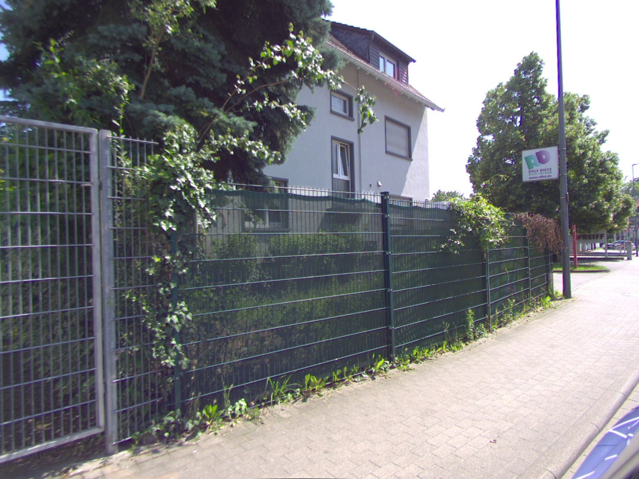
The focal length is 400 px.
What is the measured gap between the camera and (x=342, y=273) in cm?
402

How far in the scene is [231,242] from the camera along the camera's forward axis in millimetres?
3263

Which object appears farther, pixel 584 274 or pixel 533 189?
pixel 533 189

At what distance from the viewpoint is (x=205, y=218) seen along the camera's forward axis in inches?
122

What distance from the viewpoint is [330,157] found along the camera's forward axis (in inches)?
514

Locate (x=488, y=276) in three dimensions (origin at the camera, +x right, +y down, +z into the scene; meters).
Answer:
(2.58, 0.55, 6.18)

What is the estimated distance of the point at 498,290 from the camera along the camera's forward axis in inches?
260

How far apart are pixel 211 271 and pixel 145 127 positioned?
1301mm

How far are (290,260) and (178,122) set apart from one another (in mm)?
1518

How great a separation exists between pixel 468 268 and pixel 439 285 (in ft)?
2.90

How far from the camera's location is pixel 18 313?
17.2 feet

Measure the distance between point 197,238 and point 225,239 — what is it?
0.24m

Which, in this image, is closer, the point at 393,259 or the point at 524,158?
the point at 393,259

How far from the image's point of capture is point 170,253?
289 centimetres

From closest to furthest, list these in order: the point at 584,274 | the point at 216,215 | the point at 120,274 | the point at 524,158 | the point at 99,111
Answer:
the point at 120,274 < the point at 216,215 < the point at 99,111 < the point at 524,158 < the point at 584,274

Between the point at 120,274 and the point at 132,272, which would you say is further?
the point at 132,272

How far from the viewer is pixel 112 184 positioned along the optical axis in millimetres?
2668

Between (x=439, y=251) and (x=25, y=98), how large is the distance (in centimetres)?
473

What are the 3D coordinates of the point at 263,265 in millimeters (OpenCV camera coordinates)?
(-486, 214, 3429)

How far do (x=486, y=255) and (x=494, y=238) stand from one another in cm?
48

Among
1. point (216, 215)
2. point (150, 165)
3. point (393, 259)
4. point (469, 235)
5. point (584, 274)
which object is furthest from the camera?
point (584, 274)

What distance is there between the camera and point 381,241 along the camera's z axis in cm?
445

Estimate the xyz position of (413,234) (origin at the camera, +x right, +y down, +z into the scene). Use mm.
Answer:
(1132, -59, 4860)
